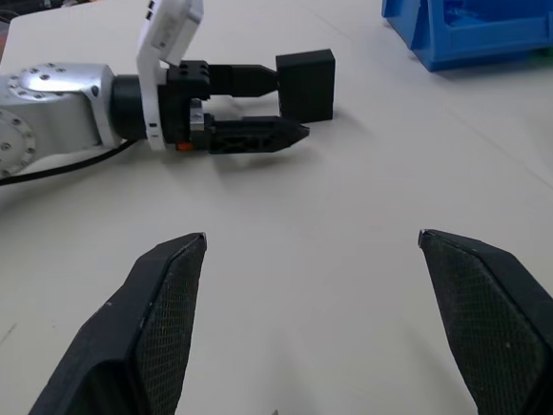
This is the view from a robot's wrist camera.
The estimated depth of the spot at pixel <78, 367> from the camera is 0.056 meters.
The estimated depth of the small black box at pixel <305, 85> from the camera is 0.303 meters.
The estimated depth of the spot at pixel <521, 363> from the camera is 0.062 meters.
